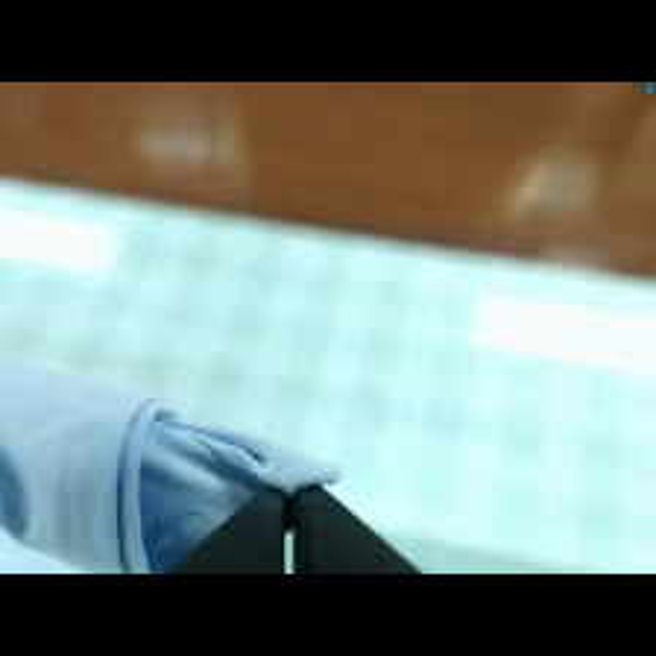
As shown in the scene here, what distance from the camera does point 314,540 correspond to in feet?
0.488

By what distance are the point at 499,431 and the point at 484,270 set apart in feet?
0.659

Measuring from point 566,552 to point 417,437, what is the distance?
0.557 feet

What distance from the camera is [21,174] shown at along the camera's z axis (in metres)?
0.853

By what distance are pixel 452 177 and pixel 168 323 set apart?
368 mm

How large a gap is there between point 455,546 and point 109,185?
0.586 m

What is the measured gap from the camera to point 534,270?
2.524 feet

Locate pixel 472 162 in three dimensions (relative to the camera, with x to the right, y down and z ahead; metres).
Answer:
(0.216, -0.232, 0.772)

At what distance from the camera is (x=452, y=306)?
750mm

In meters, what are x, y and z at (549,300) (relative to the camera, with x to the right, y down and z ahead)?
(0.295, -0.072, 0.750)

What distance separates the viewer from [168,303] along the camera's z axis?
0.762m

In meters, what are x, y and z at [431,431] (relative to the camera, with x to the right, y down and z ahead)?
(0.149, 0.068, 0.680)

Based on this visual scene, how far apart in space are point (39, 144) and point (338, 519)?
813mm

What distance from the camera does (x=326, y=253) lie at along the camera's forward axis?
79.3 cm

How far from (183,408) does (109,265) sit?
21.0cm

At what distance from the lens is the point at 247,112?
791 mm

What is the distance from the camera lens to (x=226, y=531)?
0.150m

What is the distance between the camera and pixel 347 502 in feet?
2.118
